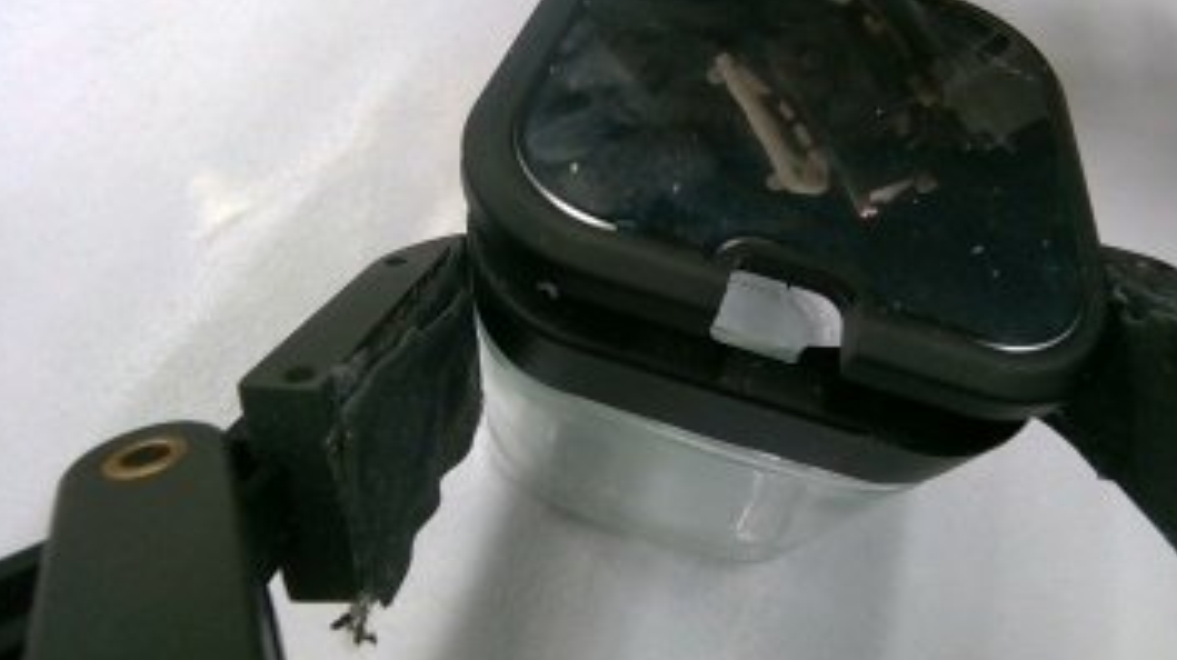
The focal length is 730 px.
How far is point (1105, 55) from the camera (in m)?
0.269
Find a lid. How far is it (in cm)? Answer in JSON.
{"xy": [761, 115], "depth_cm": 8.4}
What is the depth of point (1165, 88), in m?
0.266
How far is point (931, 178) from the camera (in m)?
0.084
